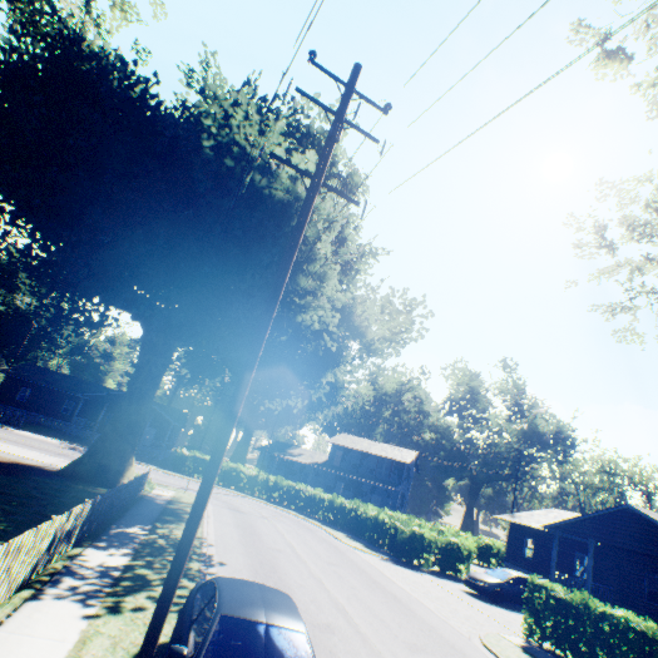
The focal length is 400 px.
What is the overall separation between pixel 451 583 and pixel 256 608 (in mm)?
20989

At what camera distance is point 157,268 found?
19.1 metres

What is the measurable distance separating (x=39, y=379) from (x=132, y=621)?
5233cm

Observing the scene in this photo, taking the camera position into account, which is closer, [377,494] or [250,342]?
[250,342]

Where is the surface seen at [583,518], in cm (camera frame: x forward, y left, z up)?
(2281, -1497, -1116)

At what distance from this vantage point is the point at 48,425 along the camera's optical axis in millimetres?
48011

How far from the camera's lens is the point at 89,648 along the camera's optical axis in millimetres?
6086

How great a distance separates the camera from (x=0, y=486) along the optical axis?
14.6 meters

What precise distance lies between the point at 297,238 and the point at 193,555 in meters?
10.9

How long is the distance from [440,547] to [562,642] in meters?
12.6

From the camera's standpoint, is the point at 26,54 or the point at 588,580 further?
the point at 588,580

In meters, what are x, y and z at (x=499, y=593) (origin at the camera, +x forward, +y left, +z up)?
(19.99, -8.85, -13.77)

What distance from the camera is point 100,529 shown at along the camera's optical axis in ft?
41.0

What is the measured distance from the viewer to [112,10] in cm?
1609

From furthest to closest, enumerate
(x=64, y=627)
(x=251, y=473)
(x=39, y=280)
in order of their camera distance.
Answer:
(x=251, y=473) → (x=39, y=280) → (x=64, y=627)

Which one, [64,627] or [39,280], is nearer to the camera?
[64,627]

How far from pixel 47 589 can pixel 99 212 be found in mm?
12930

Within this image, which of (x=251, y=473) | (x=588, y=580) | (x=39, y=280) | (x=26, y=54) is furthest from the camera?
(x=251, y=473)

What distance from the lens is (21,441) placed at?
1104 inches

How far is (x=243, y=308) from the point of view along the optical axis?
19817mm

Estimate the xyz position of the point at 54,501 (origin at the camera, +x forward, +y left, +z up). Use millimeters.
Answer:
(14637, 10158, -6422)

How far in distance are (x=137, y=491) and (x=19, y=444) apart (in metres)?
13.3

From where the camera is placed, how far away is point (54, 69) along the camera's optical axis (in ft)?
48.9
